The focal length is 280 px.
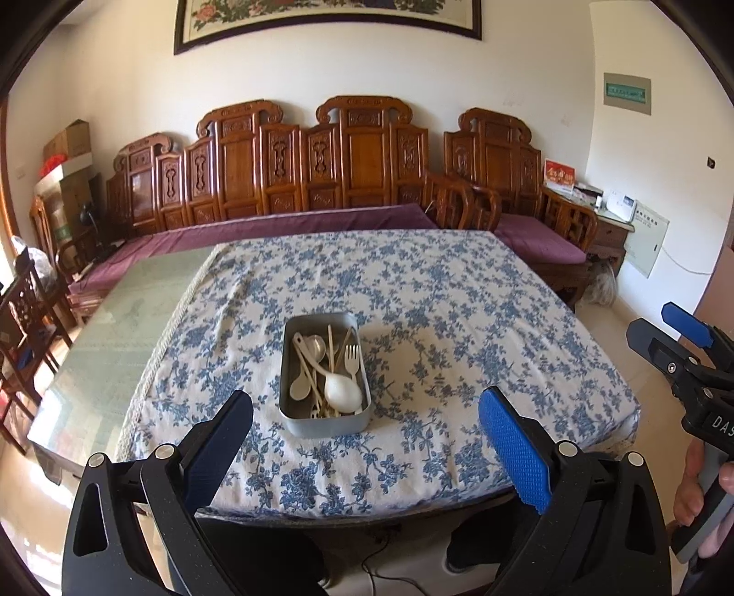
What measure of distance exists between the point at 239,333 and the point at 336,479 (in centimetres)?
34.9

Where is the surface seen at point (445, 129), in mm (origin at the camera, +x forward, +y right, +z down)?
(1349, 457, -1060)

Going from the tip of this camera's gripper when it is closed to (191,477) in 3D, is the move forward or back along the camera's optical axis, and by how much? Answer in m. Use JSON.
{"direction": "back", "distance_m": 0.068}

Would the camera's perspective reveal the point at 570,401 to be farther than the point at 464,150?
No

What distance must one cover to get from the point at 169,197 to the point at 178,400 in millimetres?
1512

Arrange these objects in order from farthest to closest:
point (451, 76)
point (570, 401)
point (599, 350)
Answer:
1. point (451, 76)
2. point (599, 350)
3. point (570, 401)

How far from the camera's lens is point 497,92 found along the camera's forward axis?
1196 mm

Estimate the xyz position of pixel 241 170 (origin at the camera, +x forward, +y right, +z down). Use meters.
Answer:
(1.306, -0.692, -0.779)

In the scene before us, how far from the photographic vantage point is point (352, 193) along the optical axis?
1.44 m

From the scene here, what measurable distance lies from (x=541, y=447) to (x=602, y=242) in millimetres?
1855

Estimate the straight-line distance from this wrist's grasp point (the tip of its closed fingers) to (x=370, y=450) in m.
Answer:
0.27

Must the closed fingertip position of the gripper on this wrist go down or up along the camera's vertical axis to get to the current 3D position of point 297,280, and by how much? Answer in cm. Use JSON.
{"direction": "up", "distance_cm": 11.3}

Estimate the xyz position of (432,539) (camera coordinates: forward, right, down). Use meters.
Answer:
(0.581, 0.185, 0.636)

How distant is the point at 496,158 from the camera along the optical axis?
1395mm

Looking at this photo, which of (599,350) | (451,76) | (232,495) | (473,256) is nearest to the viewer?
(232,495)

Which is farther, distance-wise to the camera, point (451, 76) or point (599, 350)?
point (451, 76)

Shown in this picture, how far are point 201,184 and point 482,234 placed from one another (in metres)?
1.49

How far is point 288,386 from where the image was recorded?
41.2 cm

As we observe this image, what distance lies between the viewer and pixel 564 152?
1.40 metres

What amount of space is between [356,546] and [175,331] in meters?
0.72

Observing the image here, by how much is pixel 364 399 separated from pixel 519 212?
1.68m

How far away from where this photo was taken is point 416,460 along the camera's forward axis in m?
0.34

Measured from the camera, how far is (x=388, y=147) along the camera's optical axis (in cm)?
133.9

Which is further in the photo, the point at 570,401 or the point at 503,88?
the point at 503,88

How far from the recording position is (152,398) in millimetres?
380

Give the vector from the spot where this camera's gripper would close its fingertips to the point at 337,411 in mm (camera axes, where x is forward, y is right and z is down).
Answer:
(251, -41, 105)

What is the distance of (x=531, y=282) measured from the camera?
69.1cm
